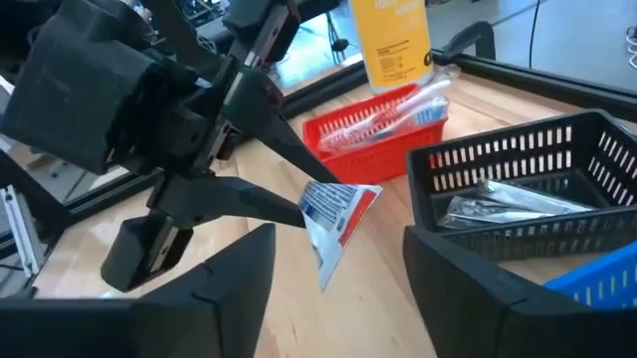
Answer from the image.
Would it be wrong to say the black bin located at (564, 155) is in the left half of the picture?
yes

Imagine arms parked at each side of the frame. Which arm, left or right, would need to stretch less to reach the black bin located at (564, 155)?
right

